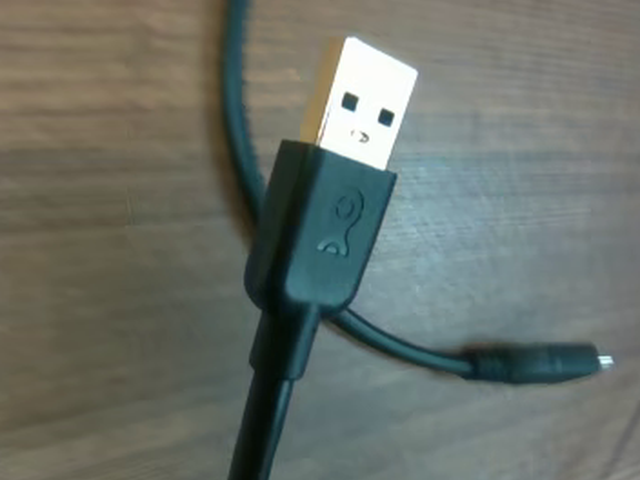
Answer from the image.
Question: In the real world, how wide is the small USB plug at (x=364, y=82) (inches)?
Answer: approx. 0.5 inches

